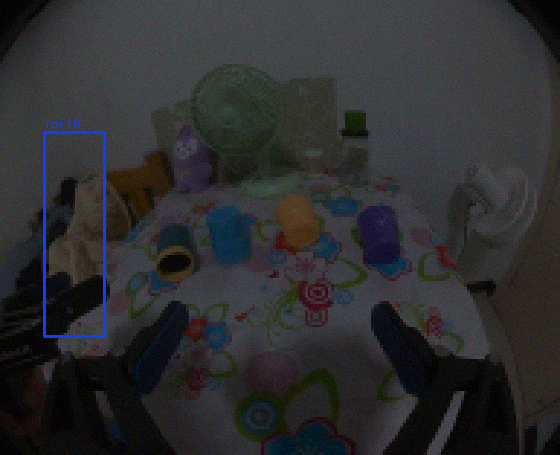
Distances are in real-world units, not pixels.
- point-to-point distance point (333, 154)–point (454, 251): 0.709 m
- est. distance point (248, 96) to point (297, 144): 0.280 m
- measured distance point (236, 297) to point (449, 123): 0.775 m
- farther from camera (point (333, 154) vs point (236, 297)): point (333, 154)
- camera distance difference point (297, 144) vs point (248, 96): 0.256 m
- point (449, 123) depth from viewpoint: 0.496 m
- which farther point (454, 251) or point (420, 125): point (454, 251)
